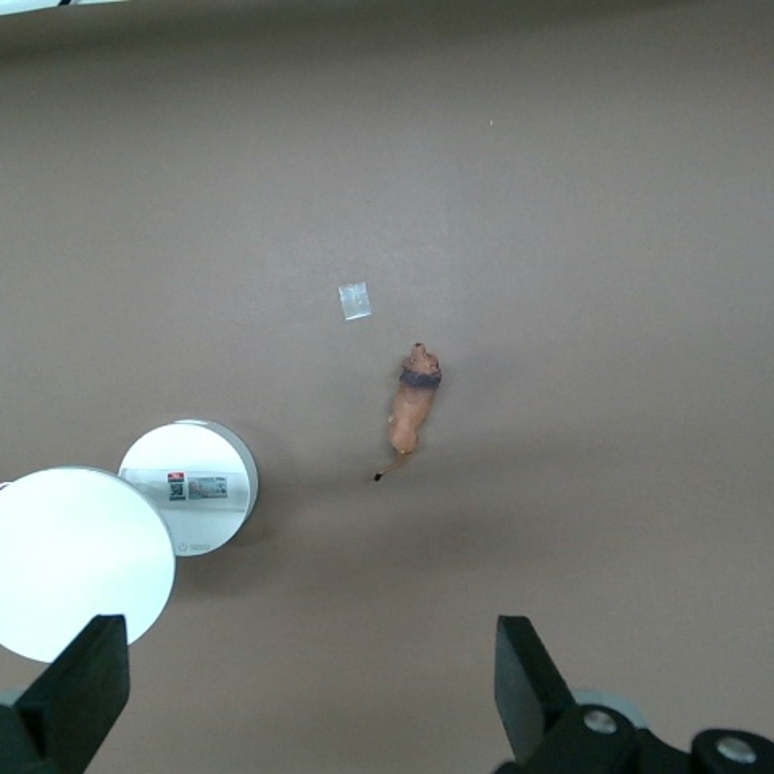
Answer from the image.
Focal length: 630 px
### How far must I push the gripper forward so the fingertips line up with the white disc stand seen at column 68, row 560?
Approximately 19.3cm.

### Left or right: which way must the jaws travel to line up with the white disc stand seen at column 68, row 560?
I'd say left.

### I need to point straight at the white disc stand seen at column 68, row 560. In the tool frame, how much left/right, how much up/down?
Move the gripper 15.6cm left and 5.2cm down.

